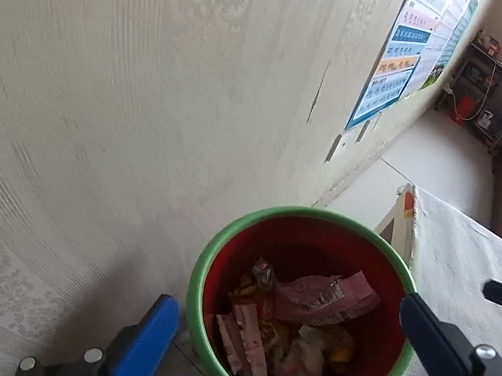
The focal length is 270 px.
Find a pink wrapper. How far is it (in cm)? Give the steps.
Pixel: (315, 300)
Edge pixels: (325, 276), (329, 324)
Apparent size = sqrt((329 - 325)**2 + (324 - 276)**2) = 48 px
Physical size ~ 6.4 cm
Distance from the camera = focal length * physical size / apparent size = 270 * 6.4 / 48 = 36.0 cm
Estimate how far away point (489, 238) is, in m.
0.46
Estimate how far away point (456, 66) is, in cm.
168.4
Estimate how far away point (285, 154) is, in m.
0.46
